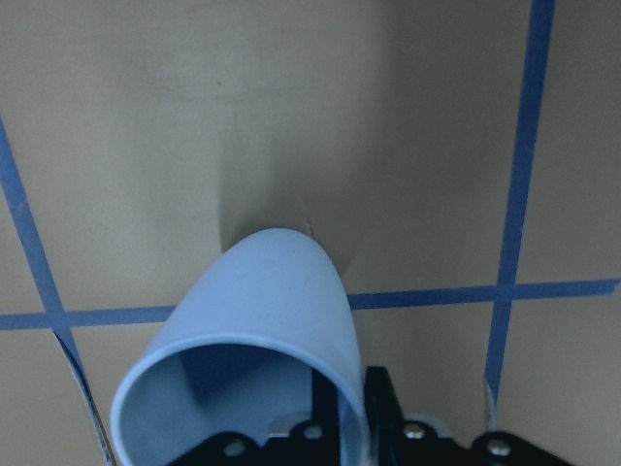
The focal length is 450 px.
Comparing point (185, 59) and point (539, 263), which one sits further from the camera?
point (539, 263)

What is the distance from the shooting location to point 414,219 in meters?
0.222

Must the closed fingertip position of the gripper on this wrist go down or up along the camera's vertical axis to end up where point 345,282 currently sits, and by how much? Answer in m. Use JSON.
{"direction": "up", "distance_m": 0.033}

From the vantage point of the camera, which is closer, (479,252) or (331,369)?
(331,369)

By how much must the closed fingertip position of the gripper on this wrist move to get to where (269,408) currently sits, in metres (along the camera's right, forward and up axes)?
(-0.030, 0.025, -0.014)

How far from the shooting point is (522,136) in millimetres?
207

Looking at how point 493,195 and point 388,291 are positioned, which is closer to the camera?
point 493,195

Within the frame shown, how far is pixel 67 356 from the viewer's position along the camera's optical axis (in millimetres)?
249

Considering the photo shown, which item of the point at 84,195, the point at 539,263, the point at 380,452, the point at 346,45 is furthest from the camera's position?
the point at 539,263

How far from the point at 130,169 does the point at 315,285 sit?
107 millimetres

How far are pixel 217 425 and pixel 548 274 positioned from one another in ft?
0.593

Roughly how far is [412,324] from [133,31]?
19.6 centimetres

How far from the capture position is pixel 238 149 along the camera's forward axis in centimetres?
20.6

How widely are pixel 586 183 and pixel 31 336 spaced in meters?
0.297

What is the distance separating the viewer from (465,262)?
233 millimetres

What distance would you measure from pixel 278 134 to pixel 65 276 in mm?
132

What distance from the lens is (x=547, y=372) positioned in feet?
0.865

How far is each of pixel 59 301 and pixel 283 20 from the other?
18.0cm

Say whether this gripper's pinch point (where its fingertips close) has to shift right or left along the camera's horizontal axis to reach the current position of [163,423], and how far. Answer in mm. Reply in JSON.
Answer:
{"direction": "left", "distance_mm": 65}

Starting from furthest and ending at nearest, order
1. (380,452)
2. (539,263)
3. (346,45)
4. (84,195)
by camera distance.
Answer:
(539,263)
(84,195)
(346,45)
(380,452)

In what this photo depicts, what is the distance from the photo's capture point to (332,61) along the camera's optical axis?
0.629 feet

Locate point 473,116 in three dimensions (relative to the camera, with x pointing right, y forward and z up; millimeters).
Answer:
(72, 203, 53)

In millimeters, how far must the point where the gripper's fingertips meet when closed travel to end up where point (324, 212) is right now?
91

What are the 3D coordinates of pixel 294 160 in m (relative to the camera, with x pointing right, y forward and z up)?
(-0.009, 0.209, 0.034)

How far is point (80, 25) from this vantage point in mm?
183

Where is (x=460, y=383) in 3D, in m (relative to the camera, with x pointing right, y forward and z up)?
(0.087, 0.266, -0.088)

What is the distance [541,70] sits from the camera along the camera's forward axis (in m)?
0.195
